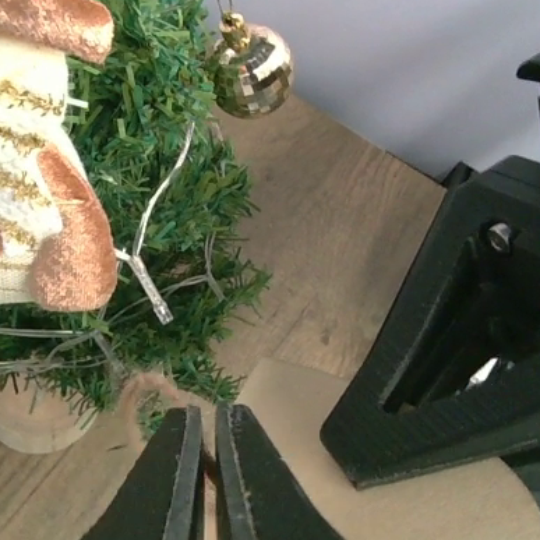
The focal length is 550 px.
Question: To separate the gold bauble from the tree by inserting the gripper between them, on which side of the gold bauble does it enter in the image, left or right?
A: right
B: left
Answer: B

Question: Someone behind the camera has a finger on the gold bauble. Should I tell them to slide it right or left to reach the tree?
A: right
B: left
Answer: B

